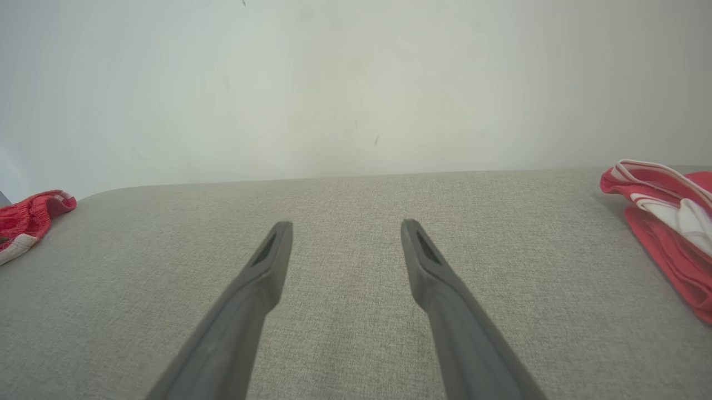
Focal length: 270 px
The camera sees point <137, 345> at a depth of 182 mm.
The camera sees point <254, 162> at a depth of 580 mm.
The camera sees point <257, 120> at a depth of 529 mm.
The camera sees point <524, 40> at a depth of 378 mm.
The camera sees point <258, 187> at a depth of 388 mm.
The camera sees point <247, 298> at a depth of 75 mm.
